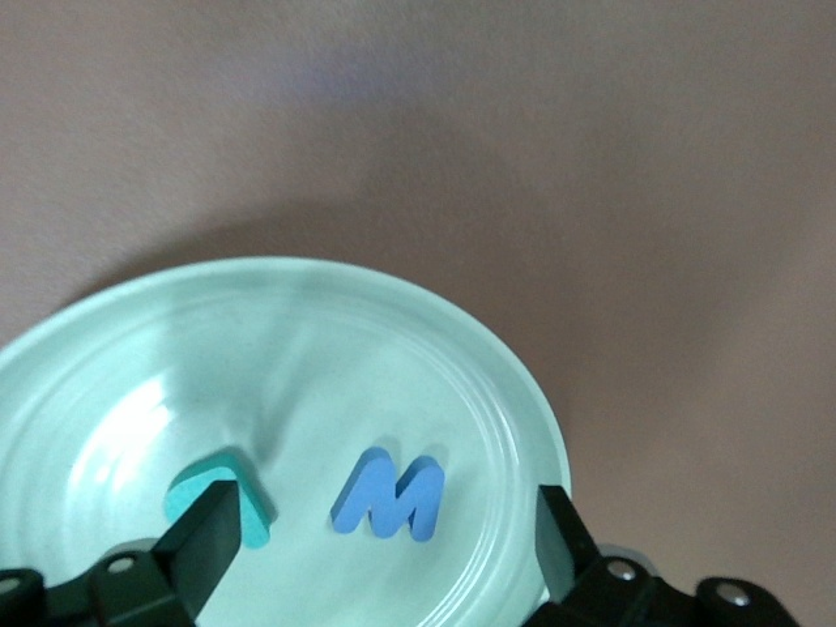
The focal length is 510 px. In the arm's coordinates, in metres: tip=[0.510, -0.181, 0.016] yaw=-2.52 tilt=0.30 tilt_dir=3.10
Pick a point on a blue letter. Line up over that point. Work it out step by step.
Blue letter: pixel (410, 499)
Where the gripper would land: (383, 486)
Error right in the image ≈ 0.010 m
Error up in the image ≈ -0.006 m
Image right, in the arm's axes = (cos(yaw), sin(yaw)) = (cos(-2.52), sin(-2.52)) = (-0.813, -0.582)
Image up, in the arm's axes = (-sin(yaw), cos(yaw)) = (0.582, -0.813)
Move = error right · image right + error up · image up = 0.010 · (-0.813, -0.582) + (-0.006) · (0.582, -0.813) = (-0.012, -0.001) m
Target = tip + move = (0.510, -0.181) + (-0.012, -0.001) = (0.498, -0.182) m
Length of the move = √((-0.012)² + (-0.001)²) = 0.012 m
Lined up to begin with (within 0.02 m)? 0.012 < 0.02, so yes
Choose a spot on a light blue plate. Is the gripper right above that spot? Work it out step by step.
Light blue plate: pixel (291, 365)
Where the gripper would land: (383, 486)
Error right in the image ≈ -0.027 m
Error up in the image ≈ 0.048 m
Image right, in the arm's axes = (cos(yaw), sin(yaw)) = (cos(-2.52), sin(-2.52)) = (-0.813, -0.582)
Image up, in the arm's axes = (-sin(yaw), cos(yaw)) = (0.582, -0.813)
Move = error right · image right + error up · image up = -0.027 · (-0.813, -0.582) + 0.048 · (0.582, -0.813) = (0.050, -0.023) m
Target = tip + move = (0.510, -0.181) + (0.050, -0.023) = (0.560, -0.204) m
Length of the move = √(0.050² + (-0.023)²) = 0.055 m
Lined up (within 0.02 m)? 0.055 ≥ 0.02, so no
